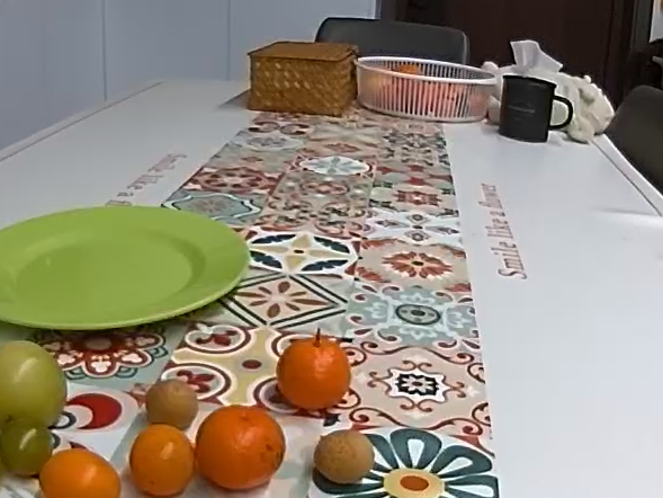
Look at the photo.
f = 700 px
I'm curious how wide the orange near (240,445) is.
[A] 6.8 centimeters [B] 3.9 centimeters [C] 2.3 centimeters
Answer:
[B] 3.9 centimeters
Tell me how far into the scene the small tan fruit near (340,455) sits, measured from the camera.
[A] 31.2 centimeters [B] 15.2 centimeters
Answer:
[A] 31.2 centimeters
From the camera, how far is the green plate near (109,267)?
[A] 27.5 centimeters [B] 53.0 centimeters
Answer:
[B] 53.0 centimeters
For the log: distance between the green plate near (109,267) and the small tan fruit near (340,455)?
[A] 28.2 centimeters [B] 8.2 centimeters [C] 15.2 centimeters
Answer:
[A] 28.2 centimeters
